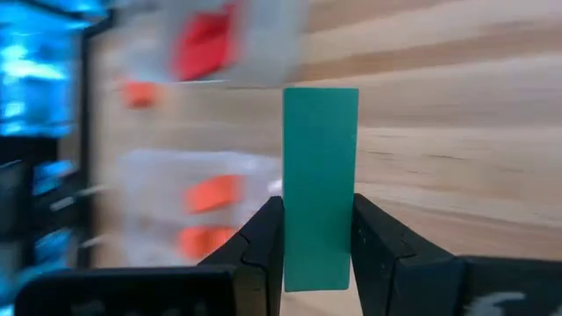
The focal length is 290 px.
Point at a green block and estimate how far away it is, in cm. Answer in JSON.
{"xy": [320, 110], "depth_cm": 9.2}
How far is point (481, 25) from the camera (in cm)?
19.3
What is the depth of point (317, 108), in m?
0.092
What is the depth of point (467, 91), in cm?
19.8
